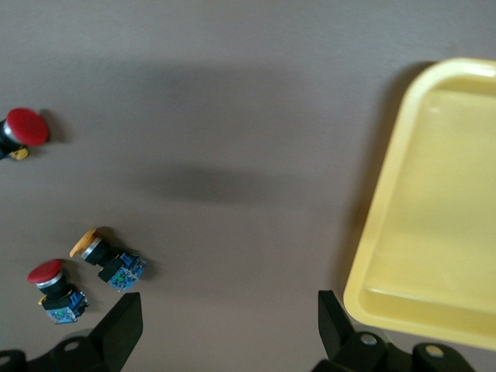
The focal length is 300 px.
What side-to-side motion aligns the claw with the cap located at 28,128?
205 mm left
Which way is the yellow tray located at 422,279 from the gripper, left or right?
right
Based on the hand-eye camera, up or down to aim at the cap located at 28,128?
up
What's the along-axis gap between the gripper tips and the yellow tray?
151 mm
Compute the depth of the cap located at 28,128 in camera coordinates.
291 mm
